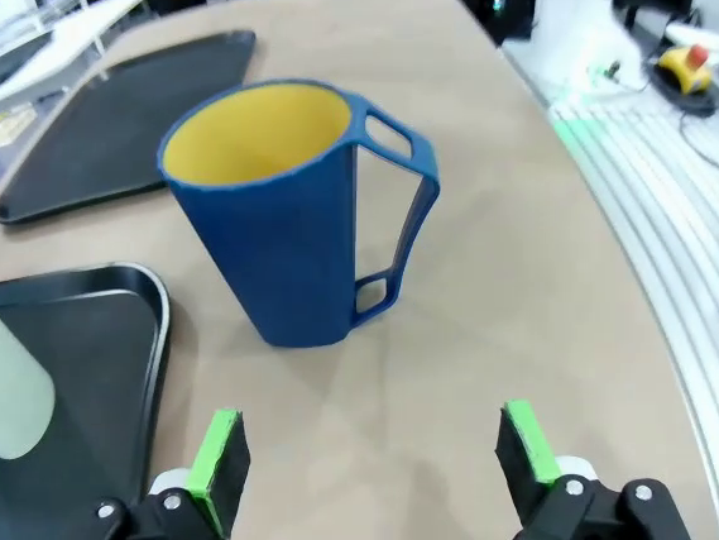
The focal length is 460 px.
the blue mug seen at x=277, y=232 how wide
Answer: roughly 9.6 cm
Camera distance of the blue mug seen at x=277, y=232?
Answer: roughly 16.1 cm
